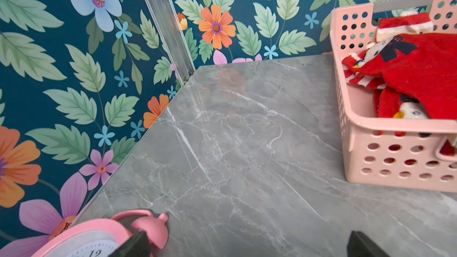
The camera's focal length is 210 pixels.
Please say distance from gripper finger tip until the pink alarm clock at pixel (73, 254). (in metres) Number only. 0.174
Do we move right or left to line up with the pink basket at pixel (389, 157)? right
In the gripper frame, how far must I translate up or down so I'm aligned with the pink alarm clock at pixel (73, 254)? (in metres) down by 0.078
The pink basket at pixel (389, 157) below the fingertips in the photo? no
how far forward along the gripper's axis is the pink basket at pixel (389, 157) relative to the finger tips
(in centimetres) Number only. 7.7
